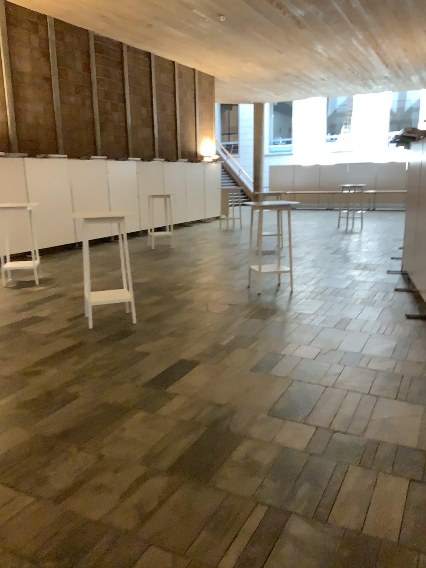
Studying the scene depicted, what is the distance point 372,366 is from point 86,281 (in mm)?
2934

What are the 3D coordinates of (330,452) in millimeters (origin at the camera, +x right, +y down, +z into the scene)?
(674, 995, 2699)

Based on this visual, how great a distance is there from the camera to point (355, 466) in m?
2.57

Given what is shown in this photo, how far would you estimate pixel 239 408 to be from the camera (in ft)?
10.6

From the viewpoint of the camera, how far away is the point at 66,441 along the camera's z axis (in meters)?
2.82

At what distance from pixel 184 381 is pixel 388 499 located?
1.73 meters

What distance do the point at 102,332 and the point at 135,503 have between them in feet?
8.55

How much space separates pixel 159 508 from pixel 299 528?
0.66 m

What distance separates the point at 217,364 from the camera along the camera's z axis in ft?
13.0

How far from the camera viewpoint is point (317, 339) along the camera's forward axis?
455 centimetres

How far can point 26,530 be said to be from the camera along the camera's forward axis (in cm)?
213

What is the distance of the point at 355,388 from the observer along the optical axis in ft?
11.5

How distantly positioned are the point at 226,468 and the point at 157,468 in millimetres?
372

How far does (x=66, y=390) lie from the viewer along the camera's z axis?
3496 mm

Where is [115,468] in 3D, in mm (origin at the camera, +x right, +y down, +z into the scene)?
(-524, 1031, 2570)

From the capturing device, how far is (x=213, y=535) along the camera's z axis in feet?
6.87

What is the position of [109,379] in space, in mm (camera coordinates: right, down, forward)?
(-802, 789, 3684)
